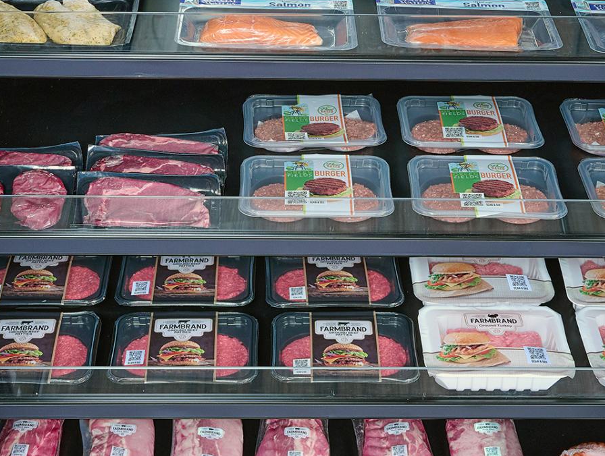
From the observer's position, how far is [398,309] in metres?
2.53

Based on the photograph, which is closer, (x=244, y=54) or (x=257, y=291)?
(x=244, y=54)

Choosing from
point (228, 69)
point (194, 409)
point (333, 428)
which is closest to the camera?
point (228, 69)

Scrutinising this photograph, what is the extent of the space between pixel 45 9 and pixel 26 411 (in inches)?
40.7

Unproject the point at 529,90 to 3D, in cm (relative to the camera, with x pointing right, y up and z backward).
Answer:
(73, 44, -269)

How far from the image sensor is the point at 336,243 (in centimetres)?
211

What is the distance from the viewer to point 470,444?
8.27ft

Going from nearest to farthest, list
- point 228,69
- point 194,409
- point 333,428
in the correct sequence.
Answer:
point 228,69 < point 194,409 < point 333,428

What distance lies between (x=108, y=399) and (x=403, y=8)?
127cm

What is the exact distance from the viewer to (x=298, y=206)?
7.12 feet

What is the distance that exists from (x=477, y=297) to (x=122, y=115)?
121cm

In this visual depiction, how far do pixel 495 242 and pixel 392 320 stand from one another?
499 mm

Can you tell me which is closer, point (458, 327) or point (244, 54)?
point (244, 54)

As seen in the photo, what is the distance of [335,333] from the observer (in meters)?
2.46

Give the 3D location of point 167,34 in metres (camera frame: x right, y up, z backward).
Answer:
(-0.32, 0.45, -2.00)

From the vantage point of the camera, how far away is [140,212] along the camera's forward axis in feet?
7.10

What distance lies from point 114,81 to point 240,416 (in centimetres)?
113

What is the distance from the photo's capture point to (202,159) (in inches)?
94.5

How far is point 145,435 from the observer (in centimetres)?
257

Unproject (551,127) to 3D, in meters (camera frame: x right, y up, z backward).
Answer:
(0.76, 0.31, -2.57)

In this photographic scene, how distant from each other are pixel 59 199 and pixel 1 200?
158 millimetres

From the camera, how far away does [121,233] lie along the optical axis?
211 centimetres
